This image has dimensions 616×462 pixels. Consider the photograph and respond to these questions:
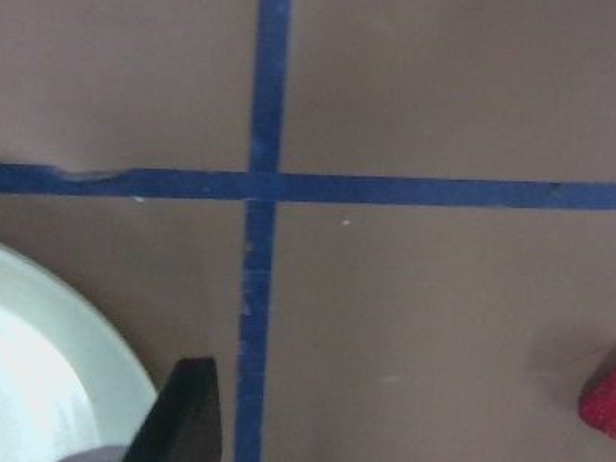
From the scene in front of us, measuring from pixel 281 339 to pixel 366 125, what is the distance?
0.082m

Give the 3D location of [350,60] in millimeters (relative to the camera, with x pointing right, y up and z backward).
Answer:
(13, 53, -227)

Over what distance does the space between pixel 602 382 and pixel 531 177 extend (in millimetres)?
85

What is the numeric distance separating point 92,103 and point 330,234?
8.5cm

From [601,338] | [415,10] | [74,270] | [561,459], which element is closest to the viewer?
[415,10]

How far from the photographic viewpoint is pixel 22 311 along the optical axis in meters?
0.240

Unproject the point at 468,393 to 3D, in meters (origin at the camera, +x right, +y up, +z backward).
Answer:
(0.060, -0.061, -0.275)

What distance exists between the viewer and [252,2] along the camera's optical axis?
0.720ft

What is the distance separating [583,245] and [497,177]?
43 mm

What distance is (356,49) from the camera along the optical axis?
225 mm

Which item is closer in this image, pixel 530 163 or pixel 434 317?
pixel 530 163

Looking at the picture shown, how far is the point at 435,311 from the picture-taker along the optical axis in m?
0.261

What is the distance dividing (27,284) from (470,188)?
0.141 metres

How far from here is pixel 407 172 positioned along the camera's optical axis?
0.241 meters

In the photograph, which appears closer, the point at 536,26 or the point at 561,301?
the point at 536,26

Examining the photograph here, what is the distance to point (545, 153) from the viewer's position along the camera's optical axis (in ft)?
0.789

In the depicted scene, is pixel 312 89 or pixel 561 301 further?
pixel 561 301

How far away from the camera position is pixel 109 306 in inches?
9.97

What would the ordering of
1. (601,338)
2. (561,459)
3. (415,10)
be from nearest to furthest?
(415,10), (601,338), (561,459)

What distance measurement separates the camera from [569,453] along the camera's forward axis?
288mm

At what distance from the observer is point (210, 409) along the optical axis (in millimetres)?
142

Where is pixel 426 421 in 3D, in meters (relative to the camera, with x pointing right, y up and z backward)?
(0.045, -0.072, -0.279)
